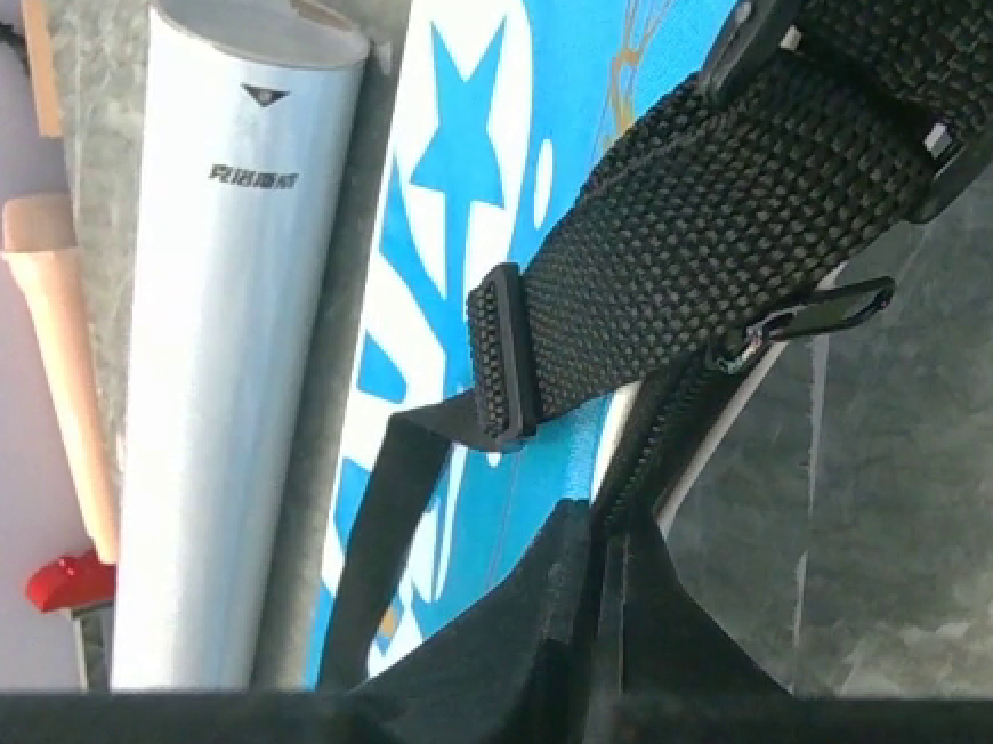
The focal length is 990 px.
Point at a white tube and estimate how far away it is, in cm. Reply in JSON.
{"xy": [259, 55], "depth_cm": 29.5}
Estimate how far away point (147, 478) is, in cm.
39.2
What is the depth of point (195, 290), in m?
0.336
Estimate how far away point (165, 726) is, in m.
0.033
